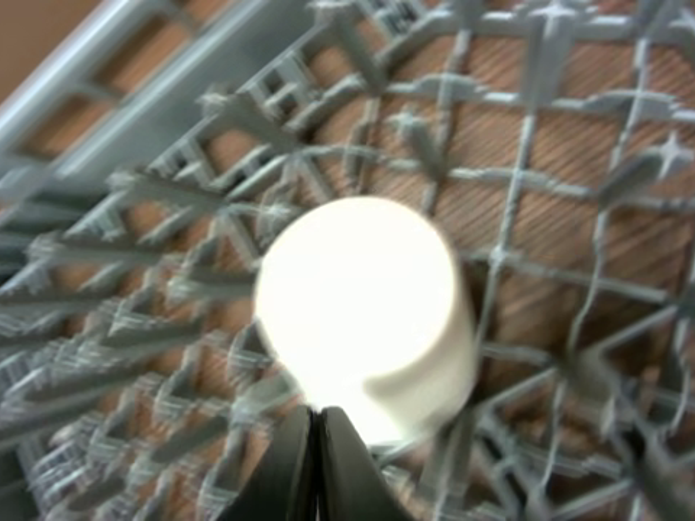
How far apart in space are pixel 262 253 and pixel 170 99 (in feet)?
0.312

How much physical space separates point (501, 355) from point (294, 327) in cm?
12.1

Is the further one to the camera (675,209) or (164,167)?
(164,167)

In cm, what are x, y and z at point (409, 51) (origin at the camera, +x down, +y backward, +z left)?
(-10.9, -24.7, -3.2)

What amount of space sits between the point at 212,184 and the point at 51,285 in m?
0.143

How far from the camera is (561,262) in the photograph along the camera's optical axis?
0.225 meters

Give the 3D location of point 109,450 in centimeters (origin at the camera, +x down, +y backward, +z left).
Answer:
(12.0, -28.6, 15.1)

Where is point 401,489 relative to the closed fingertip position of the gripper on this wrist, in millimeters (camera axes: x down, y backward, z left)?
(81, -143, -34)

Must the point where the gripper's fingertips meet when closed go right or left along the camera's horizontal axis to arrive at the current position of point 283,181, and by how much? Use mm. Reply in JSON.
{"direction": "left", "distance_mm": 29}

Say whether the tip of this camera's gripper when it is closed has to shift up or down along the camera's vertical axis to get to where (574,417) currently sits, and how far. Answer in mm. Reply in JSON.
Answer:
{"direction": "down", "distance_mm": 36}

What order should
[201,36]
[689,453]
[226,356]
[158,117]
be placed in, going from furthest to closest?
[226,356]
[158,117]
[201,36]
[689,453]

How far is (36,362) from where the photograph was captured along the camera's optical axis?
0.304 m

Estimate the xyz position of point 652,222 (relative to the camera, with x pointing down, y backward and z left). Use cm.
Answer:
(-1.7, -21.7, -13.5)

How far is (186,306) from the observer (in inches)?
11.06

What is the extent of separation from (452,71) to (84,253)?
0.195 m

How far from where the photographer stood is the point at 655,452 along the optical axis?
0.196 meters

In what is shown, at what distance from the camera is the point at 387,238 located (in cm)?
14.0

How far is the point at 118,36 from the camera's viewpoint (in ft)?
0.622

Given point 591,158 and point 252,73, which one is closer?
point 591,158

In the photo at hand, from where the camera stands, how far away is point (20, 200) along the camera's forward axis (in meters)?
0.248

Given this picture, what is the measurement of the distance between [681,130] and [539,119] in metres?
0.058

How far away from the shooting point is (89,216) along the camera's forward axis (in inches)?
11.44

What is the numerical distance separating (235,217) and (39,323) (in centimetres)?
16.3

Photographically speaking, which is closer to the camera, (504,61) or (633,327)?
(633,327)

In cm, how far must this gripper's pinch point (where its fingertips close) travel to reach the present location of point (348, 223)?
6.7

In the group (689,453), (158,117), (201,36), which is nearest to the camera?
(689,453)

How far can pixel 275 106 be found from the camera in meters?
0.256
